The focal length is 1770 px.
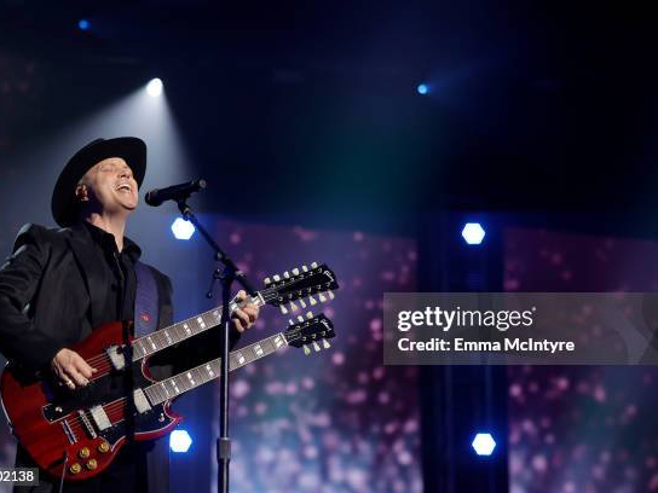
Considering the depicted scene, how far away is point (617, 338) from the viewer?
33.1 ft

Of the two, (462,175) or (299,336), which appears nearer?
(299,336)

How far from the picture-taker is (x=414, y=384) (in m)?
10.0

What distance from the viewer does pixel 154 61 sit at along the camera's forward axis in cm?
1034

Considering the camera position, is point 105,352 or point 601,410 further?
point 601,410

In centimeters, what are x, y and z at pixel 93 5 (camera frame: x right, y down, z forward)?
(-131, -135, 988)

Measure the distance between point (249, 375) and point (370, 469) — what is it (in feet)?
2.80

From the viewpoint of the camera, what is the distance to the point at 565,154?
416 inches

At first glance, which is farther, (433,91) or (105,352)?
(433,91)

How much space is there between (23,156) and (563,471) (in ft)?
11.5

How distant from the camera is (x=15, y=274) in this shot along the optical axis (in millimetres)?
6243

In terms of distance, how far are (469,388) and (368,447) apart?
66cm

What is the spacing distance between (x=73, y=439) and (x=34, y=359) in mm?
318

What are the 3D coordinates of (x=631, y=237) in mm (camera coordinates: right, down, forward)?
(1780, -53, 10419)

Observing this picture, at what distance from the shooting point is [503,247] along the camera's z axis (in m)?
10.3

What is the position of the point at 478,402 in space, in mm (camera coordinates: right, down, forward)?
(833, 873, 9881)

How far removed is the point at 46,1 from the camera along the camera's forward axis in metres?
9.90

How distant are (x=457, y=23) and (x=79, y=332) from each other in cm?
437

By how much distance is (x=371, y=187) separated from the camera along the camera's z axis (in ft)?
34.3

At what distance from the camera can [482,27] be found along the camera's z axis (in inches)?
400

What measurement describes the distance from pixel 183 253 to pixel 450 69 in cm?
204
